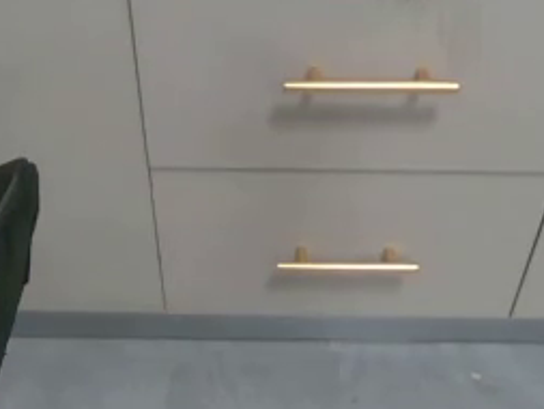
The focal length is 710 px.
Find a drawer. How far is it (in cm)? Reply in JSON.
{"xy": [239, 216], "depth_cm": 73.3}
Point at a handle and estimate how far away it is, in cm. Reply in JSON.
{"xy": [420, 85], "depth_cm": 61.5}
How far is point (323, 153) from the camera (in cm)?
67.8
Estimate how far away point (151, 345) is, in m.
0.849
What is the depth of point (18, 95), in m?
0.624
